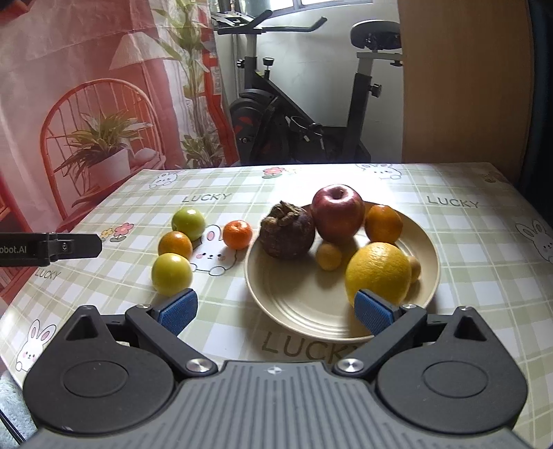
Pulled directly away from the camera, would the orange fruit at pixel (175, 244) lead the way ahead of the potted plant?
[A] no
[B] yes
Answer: A
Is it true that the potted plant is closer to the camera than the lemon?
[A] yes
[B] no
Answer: B
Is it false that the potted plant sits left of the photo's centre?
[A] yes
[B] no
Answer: B
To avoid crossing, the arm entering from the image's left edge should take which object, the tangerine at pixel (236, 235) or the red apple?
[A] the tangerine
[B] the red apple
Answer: A
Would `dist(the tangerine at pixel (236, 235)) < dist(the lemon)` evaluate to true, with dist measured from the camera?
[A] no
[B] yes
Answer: A
